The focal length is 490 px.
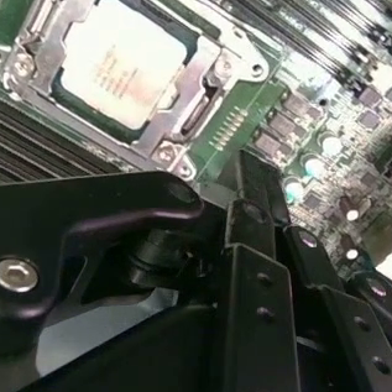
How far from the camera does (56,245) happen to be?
0.082 meters

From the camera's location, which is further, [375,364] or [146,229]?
[146,229]

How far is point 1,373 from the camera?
70 millimetres

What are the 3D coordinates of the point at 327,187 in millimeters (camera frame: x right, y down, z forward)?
(63, -4, 232)

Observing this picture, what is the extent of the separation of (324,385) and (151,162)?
0.519 ft

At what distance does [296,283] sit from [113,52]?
13.1 cm

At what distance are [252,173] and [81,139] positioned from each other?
0.105m

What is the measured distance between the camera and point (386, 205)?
0.769 ft

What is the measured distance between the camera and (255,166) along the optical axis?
0.155 meters

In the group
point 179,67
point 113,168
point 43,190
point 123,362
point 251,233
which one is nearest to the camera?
point 123,362

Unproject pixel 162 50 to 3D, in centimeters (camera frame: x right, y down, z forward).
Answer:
(-1.3, -5.9, 19.8)

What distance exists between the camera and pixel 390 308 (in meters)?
0.111

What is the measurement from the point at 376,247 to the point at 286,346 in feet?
0.530

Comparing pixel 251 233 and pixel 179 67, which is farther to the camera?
pixel 179 67

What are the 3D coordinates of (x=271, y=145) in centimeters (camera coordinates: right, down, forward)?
(3.4, -2.2, 21.6)

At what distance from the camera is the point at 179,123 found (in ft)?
0.702

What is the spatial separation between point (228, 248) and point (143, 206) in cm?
2.0

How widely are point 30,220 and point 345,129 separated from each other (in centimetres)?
16.8

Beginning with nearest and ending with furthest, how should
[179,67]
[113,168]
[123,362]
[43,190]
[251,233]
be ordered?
1. [123,362]
2. [43,190]
3. [251,233]
4. [179,67]
5. [113,168]

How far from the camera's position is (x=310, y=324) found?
0.102 meters

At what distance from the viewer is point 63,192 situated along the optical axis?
9.6 cm

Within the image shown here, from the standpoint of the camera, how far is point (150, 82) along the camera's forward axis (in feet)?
0.672

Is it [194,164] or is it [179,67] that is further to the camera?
[194,164]
